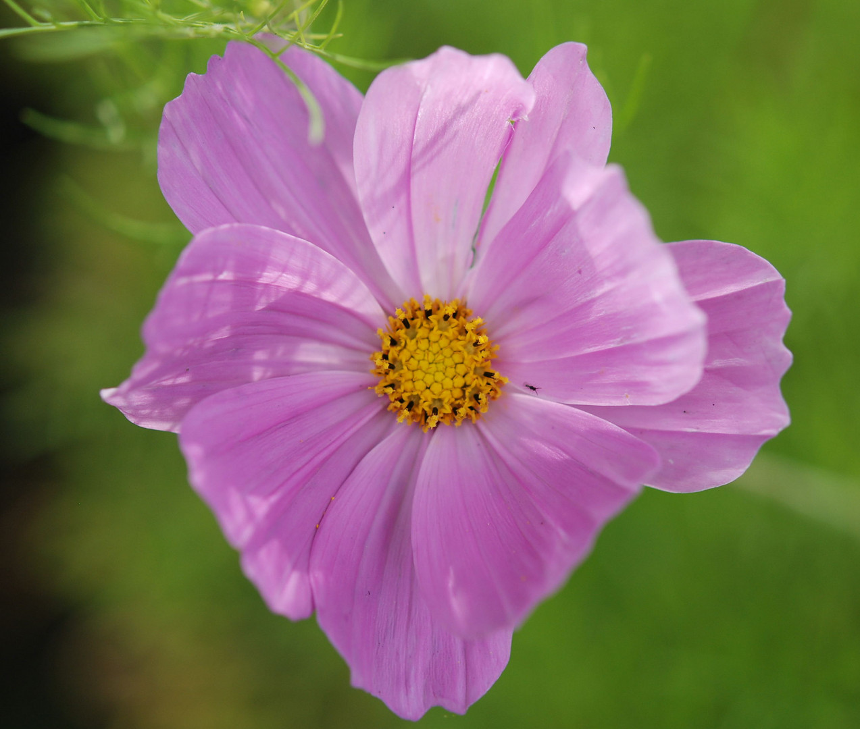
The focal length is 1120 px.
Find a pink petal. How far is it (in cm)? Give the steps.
Location: (393, 594)
Endpoints: (355, 470), (427, 707)
Span in the image = √((427 - 355)² + (707 - 470)²) = 248 px
Real span ≈ 2.6 cm
Distance from the camera = focal length · real span / span in the image = 1120 · 2.6 / 248 = 11.7 cm
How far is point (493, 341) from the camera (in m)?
0.13
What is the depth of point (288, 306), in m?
0.12
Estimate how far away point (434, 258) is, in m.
0.12
